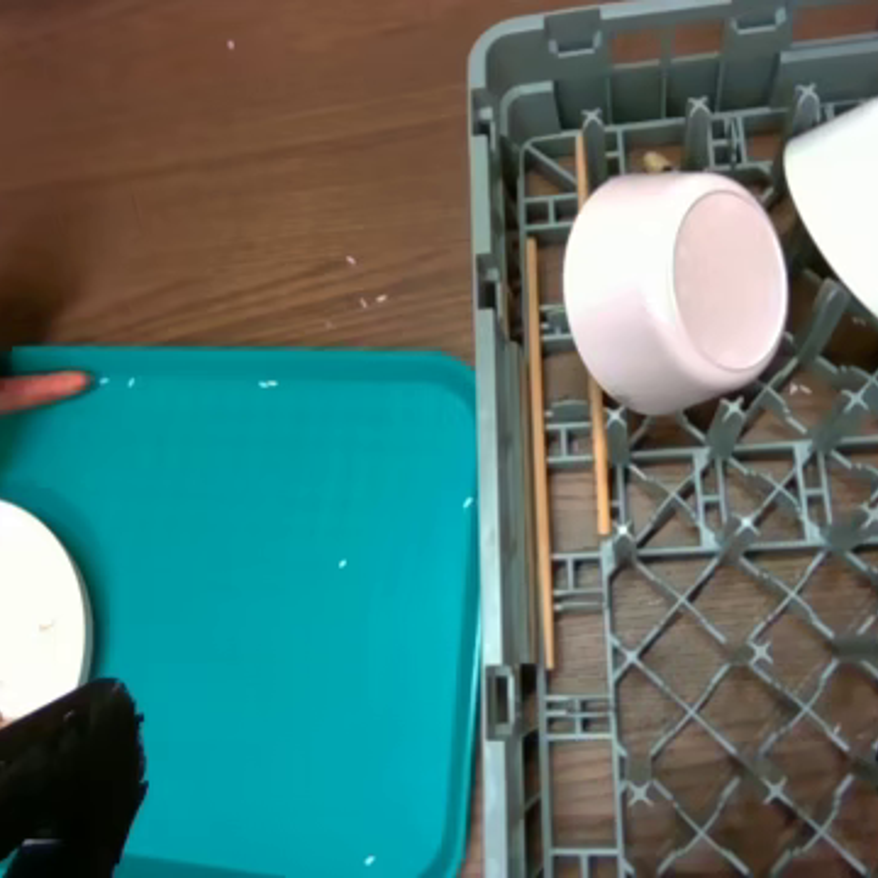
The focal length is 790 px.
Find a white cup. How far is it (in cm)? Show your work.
Position in the image: (674, 264)
Opposite edges: (675, 174), (675, 410)
Apparent size = 410 − 174 = 236 px
Real size ≈ 10.6 cm
Distance from the camera = focal length × real size ÷ apparent size = 790 × 10.6 ÷ 236 = 35.5 cm
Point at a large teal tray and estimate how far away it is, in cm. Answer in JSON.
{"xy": [245, 484], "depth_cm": 47.4}
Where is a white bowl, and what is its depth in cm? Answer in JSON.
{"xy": [13, 613], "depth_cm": 46.6}
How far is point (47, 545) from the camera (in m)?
0.469
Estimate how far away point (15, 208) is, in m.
0.565
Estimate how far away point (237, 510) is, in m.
0.470
